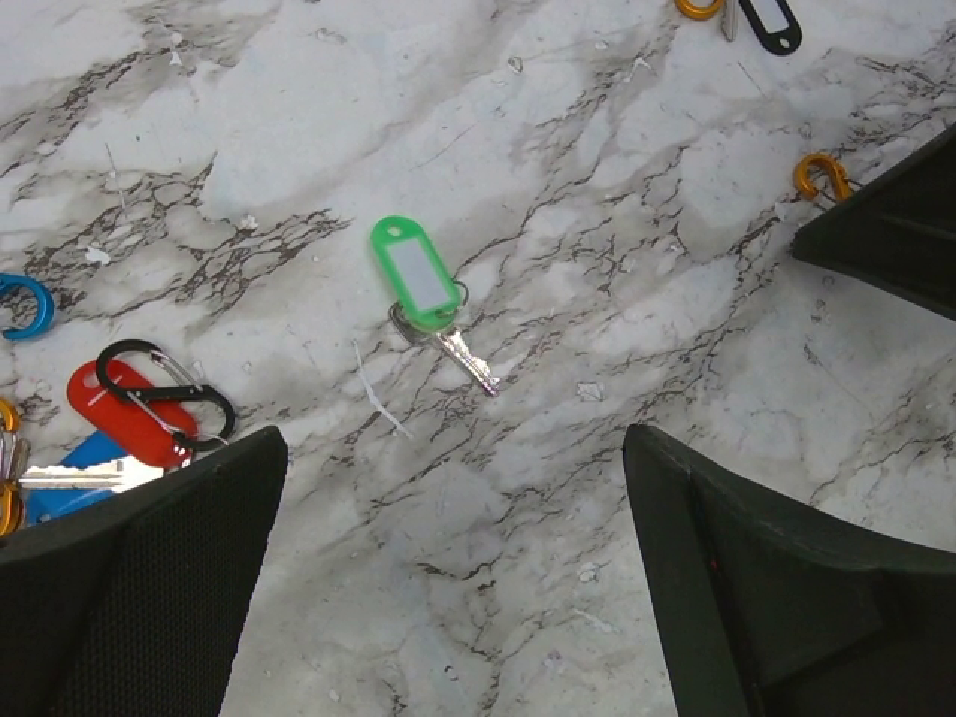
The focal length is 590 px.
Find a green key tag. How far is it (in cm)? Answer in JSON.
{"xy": [429, 298], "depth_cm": 22.1}
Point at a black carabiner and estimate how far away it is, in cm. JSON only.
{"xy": [190, 392], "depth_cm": 20.5}
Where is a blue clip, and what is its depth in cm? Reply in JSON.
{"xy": [41, 321], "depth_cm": 20.0}
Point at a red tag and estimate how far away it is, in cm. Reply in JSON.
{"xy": [127, 424], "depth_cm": 19.7}
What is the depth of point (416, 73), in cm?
24.5
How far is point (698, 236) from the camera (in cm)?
25.0
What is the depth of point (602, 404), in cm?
23.1
